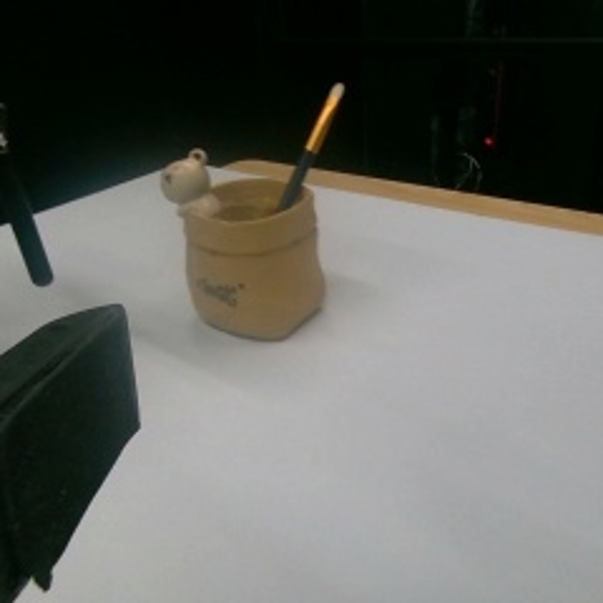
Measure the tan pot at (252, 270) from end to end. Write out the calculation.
Real span ≈ 7.6 cm
Endpoints: (186, 262), (316, 256)
Span in pixels = √((316 − 186)² + (262 − 256)²) = 130 px
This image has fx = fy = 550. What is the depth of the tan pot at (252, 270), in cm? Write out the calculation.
Depth = focal length × real span / span in pixels = 550 × 7.6 / 130 = 32.2 cm
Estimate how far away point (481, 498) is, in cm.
21.6
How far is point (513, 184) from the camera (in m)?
1.935
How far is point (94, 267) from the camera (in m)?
0.430
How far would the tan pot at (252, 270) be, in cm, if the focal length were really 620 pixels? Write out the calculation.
Depth = focal length × real span / span in pixels = 620 × 7.6 / 130 = 36.2 cm
